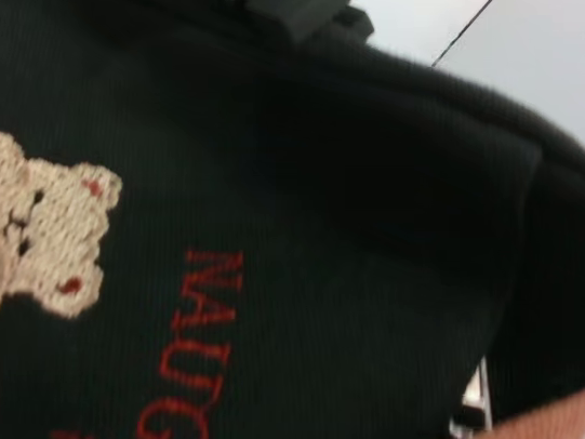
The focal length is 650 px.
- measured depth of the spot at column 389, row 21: 78 centimeters
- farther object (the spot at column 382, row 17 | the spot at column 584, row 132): The spot at column 382, row 17
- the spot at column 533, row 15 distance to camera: 79 centimeters
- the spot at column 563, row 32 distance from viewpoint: 74 centimeters
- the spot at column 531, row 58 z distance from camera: 74 centimeters
